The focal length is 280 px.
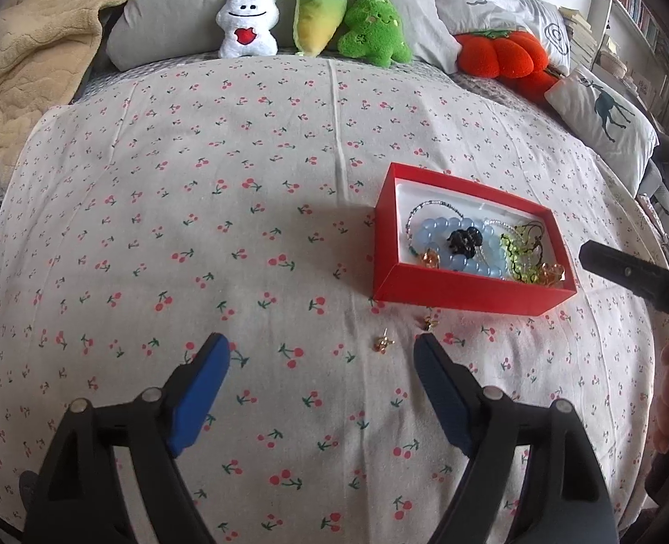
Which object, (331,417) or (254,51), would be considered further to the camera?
(254,51)

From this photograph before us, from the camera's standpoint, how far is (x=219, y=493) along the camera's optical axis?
0.382 feet

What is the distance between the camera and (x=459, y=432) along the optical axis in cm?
6.7

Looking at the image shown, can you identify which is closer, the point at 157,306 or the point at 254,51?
the point at 157,306

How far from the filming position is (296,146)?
27.8 cm

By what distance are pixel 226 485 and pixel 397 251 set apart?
0.18 metres

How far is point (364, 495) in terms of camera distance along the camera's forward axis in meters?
0.13

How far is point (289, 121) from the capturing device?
29.1 cm

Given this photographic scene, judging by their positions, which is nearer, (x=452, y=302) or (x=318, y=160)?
(x=452, y=302)

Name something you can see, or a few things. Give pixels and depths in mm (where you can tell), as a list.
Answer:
- deer pillow [604, 104]
- orange pumpkin cushion [502, 55]
- blue bead bracelet [431, 231]
- black hair clip [465, 241]: 187 mm
- red box [459, 292]: 186 mm
- green bracelet [519, 259]

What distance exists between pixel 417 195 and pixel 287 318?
136 mm

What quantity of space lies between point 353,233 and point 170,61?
2.039ft

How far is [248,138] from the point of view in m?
0.28

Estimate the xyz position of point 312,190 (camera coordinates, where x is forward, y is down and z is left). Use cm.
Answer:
(24.6, -7.4, 1.9)

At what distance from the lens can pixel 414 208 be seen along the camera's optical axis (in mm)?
199

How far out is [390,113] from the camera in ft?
1.04

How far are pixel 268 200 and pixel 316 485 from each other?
21.8 cm

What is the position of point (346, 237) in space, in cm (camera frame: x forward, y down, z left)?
(22.6, -2.8, -1.0)
